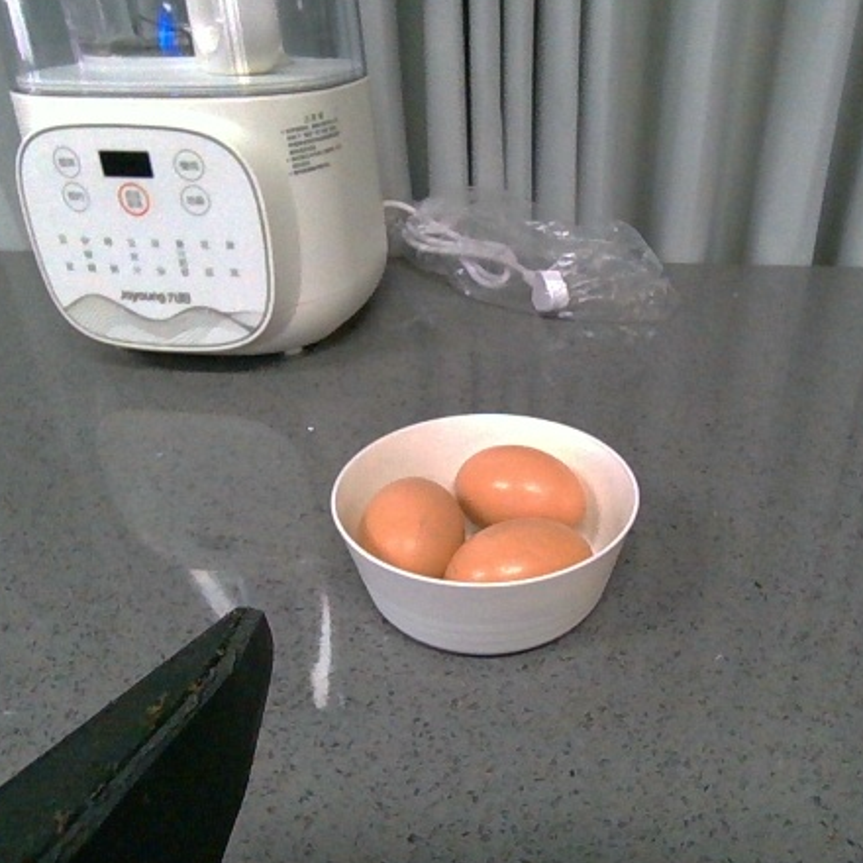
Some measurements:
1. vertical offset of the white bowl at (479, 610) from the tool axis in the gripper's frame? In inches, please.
4.2 inches down
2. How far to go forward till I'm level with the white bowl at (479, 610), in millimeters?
126 millimeters
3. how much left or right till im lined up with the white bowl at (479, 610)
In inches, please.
0.7 inches to the left
